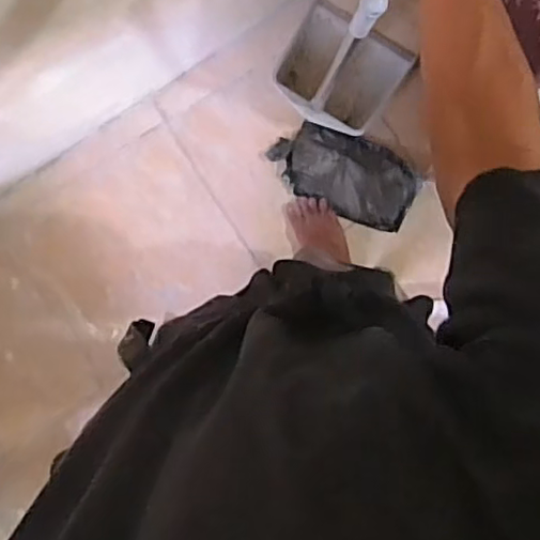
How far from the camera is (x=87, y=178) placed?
1405 millimetres

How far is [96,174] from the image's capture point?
4.610ft

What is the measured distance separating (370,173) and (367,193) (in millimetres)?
41

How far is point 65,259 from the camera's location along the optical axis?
1423 mm

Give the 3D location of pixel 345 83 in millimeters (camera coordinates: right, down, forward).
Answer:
(155, -381, 1319)

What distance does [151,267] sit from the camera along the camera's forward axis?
4.665 feet

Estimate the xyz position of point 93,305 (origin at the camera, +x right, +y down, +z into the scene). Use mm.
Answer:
(-351, 63, 1425)

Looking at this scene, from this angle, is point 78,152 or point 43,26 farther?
point 78,152

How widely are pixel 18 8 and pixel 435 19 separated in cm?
52.6

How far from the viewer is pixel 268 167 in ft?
4.548

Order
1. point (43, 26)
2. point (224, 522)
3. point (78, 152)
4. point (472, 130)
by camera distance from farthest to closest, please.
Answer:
1. point (78, 152)
2. point (43, 26)
3. point (472, 130)
4. point (224, 522)

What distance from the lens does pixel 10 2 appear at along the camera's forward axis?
2.436ft

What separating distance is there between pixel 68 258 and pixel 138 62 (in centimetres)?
45.4

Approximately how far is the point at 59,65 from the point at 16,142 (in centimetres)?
24.2

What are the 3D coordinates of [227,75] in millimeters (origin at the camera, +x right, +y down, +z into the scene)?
(-88, -406, 1363)

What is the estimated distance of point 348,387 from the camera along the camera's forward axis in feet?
1.004

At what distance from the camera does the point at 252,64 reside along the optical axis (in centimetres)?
135.2

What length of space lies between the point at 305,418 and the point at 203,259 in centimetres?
113.9

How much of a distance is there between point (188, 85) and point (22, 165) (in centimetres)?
35.2

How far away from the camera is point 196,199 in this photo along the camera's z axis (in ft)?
4.622

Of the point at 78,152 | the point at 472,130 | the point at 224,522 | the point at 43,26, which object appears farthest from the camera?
the point at 78,152

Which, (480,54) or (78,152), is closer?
(480,54)
